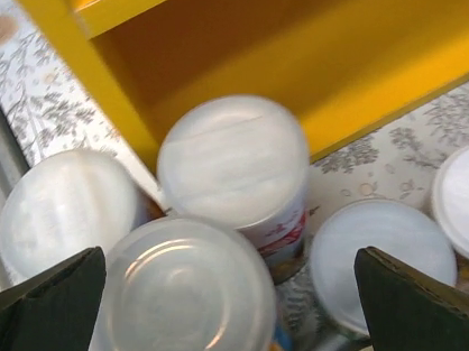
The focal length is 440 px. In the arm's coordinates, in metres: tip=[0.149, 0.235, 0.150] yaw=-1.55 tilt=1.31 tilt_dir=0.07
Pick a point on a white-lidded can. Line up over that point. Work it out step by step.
White-lidded can: pixel (232, 168)
Where the gripper would land: (230, 256)
Error right in the image ≈ -0.004 m
Error up in the image ≈ 0.046 m
Image right, in the arm's axes = (cos(yaw), sin(yaw)) = (cos(-1.55), sin(-1.55)) = (0.021, -1.000)
Image up, in the arm's axes = (-sin(yaw), cos(yaw)) = (1.000, 0.021)
Move = error right × image right + error up × image up = -0.004 × (0.021, -1.000) + 0.046 × (1.000, 0.021) = (0.046, 0.005) m
New position = tip + move = (0.149, 0.235) + (0.046, 0.005) = (0.195, 0.240) m
Length of the move = √(0.046² + 0.005²) = 0.046 m
Already lined up (within 0.02 m)? 0.046 ≥ 0.02, so no
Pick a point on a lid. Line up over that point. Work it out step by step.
Lid: pixel (187, 319)
Where the gripper would land: (230, 256)
Error right in the image ≈ -0.014 m
Error up in the image ≈ -0.021 m
Image right, in the arm's axes = (cos(yaw), sin(yaw)) = (cos(-1.55), sin(-1.55)) = (0.021, -1.000)
Image up, in the arm's axes = (-sin(yaw), cos(yaw)) = (1.000, 0.021)
Move = error right × image right + error up × image up = -0.014 × (0.021, -1.000) + (-0.021) × (1.000, 0.021) = (-0.021, 0.014) m
New position = tip + move = (0.149, 0.235) + (-0.021, 0.014) = (0.128, 0.249) m
Length of the move = √((-0.021)² + 0.014²) = 0.025 m
Already lined up (within 0.02 m)? 0.025 ≥ 0.02, so no
